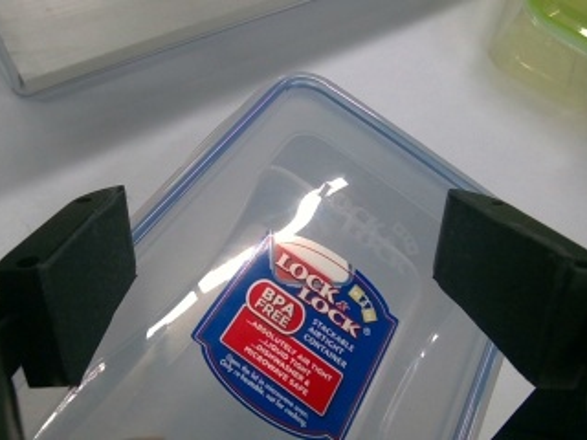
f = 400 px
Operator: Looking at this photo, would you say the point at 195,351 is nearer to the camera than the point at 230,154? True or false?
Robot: true
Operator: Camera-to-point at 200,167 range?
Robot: 21.2 centimetres
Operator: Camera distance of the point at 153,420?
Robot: 15.8 centimetres
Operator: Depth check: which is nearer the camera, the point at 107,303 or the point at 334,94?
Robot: the point at 107,303
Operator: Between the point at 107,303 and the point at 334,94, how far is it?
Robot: 21.2 centimetres
